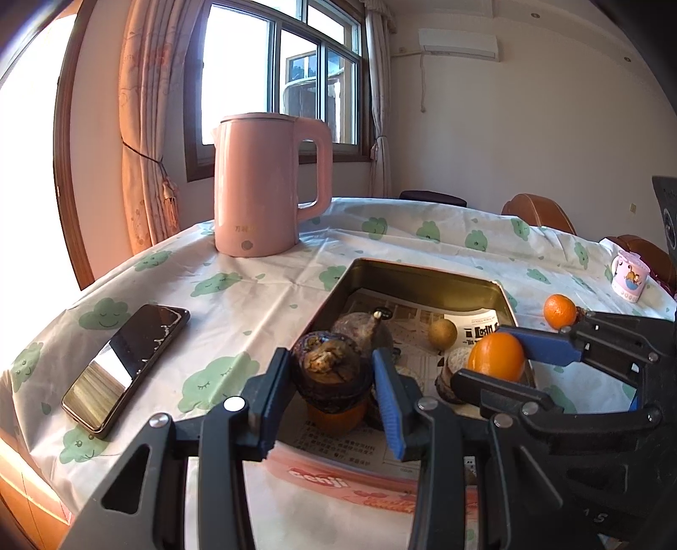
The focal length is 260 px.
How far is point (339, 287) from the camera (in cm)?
21.6
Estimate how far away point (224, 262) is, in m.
0.354
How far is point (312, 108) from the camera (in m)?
1.535
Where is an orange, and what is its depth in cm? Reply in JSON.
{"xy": [497, 356], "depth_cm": 10.9}
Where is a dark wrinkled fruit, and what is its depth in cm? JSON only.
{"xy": [330, 375], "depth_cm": 10.6}
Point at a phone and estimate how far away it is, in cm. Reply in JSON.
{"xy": [123, 365], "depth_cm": 16.1}
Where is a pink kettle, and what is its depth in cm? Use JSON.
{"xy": [257, 213], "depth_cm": 35.1}
